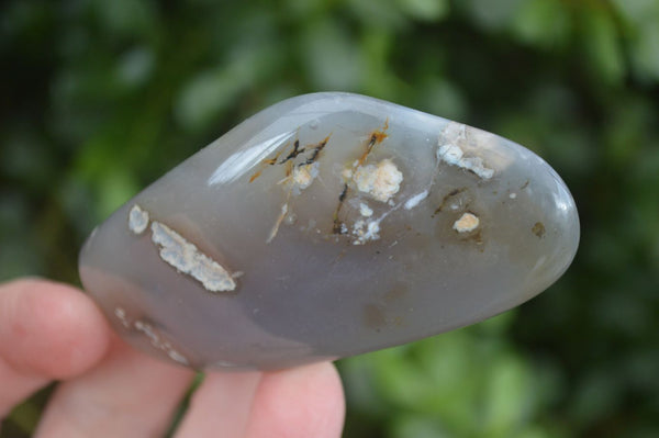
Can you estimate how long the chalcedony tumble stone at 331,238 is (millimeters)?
Approximately 80mm.
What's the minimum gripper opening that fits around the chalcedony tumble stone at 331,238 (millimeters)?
Looks like 42mm.
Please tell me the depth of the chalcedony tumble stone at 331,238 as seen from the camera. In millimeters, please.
164mm or so.
